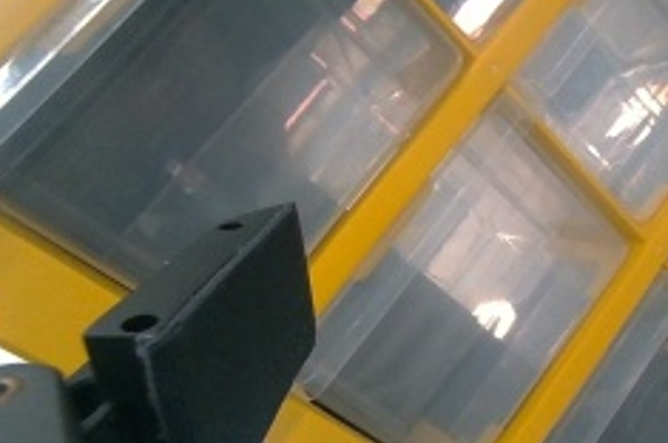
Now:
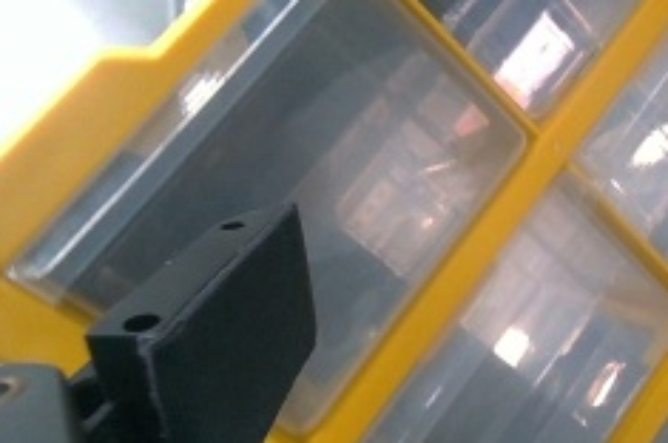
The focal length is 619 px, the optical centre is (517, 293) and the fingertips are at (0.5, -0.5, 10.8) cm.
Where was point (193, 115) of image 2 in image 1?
[102, 6]
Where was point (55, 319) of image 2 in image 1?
out of view
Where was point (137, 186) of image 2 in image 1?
[44, 76]
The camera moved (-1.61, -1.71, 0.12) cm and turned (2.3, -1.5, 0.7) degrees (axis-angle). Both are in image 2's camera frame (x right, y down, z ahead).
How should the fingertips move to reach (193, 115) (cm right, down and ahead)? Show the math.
In image 1: (102, 6)
Lens distortion: small
Without the rotation = (102, 6) rotated by (-2.3, 1.5, -0.7) degrees = (129, 45)
Shift in y = 45 - 115 = -70 px
Pixels from centre = 45 - 293 = -248 px
Depth = (focal length * move down - pixels from centre * move ahead) / shift = (619 * (-1.71) - (-248) * 0.12) / (-70) = (-1058.49 - (-29.76)) / (-70) = -1028.73 / (-70) = 14.7 cm
Right of the camera = (x - centre x) * depth / focal length = (193 - 517) * 14.7 / 619 = -7.7 cm
Down from the camera = (y - centre y) * depth / focal length = (115 - 293) * 14.7 / 619 = -4.2 cm
Offset = (right, down, depth) - fingertips = (-7.7, -4.2, 14.7) - (0.5, -0.5, 10.8) = (-8.2, -3.7, 3.9) cm
Would the fingertips close on that exact spot? no
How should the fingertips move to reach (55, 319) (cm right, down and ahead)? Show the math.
In image 1: out of view, so can't triangulate
Depth: about 14.1 cm
Right of the camera = (x - centre x) * depth / focal length = (55 - 517) * 14.1 / 619 = -10.5 cm
Down from the camera = (y - centre y) * depth / focal length = (319 - 293) * 14.1 / 619 = 0.6 cm
Offset = (right, down, depth) - fingertips = (-10.5, 0.6, 14.1) - (0.5, -0.5, 10.8) = (-11.0, 1.1, 3.3) cm
Would the fingertips close on that exact spot? no
